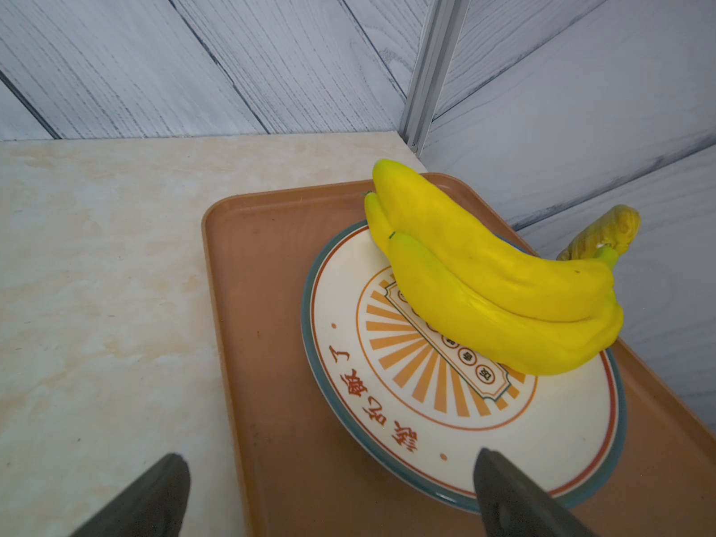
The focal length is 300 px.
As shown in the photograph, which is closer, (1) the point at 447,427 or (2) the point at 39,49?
(1) the point at 447,427

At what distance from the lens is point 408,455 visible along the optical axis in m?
0.142

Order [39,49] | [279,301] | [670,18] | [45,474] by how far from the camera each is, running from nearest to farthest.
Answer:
[45,474] → [279,301] → [670,18] → [39,49]

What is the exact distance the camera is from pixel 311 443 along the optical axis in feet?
0.504

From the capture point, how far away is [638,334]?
0.872 feet

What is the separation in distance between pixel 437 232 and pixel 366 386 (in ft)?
0.293

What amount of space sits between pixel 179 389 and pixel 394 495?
12.5 centimetres

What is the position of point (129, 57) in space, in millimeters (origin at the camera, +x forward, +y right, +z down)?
(289, -229, -196)

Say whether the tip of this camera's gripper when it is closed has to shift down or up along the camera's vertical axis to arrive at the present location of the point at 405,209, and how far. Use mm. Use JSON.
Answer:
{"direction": "up", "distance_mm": 87}

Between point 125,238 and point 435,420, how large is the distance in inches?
9.79

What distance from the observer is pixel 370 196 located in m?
0.215

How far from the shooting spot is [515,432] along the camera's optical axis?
0.168 metres

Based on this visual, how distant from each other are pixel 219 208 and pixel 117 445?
168mm

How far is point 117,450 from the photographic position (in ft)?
0.444

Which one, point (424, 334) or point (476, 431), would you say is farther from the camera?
point (424, 334)

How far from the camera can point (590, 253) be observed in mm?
216

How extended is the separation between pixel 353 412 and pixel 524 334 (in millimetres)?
97

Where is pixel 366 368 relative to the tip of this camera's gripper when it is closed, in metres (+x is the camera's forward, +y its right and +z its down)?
(0.078, 0.011, -0.001)

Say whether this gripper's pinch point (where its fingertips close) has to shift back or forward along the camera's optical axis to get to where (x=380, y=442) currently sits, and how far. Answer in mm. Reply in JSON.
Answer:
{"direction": "forward", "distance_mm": 48}

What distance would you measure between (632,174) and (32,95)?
0.544 metres

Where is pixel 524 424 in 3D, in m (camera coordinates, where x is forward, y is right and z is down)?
(0.172, 0.091, 0.081)

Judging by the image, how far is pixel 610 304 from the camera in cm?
18.7

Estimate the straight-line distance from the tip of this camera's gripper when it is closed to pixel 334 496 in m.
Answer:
0.068

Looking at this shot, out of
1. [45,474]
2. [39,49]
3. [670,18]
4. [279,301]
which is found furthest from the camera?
[39,49]

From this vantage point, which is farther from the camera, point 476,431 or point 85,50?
point 85,50

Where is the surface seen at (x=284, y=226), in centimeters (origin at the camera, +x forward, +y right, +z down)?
(25.5, -6.4, -3.3)

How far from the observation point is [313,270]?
197 mm
